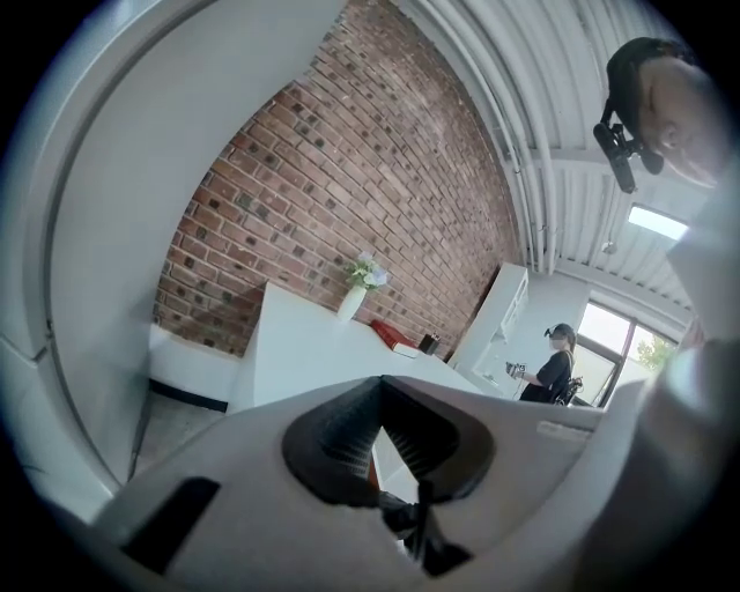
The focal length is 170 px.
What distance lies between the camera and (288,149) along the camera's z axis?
0.515m

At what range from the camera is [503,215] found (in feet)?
4.860

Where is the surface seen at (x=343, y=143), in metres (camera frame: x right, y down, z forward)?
(-0.132, -0.635, 0.605)

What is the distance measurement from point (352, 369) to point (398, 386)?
38.4 cm

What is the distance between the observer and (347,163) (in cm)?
64.8

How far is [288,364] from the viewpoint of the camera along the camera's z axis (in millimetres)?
305

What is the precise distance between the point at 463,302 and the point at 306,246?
141.4cm

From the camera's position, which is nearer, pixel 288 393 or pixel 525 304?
pixel 288 393

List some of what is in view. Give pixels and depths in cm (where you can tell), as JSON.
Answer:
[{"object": "red book", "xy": [396, 335]}, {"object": "brick wall", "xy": [337, 198], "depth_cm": 68.5}]

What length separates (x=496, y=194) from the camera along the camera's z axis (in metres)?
1.306

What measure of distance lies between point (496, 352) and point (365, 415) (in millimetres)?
2763

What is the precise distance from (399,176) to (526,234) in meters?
2.151

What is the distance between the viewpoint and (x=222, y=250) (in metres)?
0.524

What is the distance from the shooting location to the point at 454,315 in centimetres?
152.6

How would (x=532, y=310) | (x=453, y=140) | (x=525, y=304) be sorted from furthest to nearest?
(x=532, y=310), (x=525, y=304), (x=453, y=140)

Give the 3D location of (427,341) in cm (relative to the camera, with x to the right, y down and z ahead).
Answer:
(36.0, 33.2, 116.4)

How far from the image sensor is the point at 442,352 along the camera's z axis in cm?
164.9

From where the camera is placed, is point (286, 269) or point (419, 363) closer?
point (286, 269)
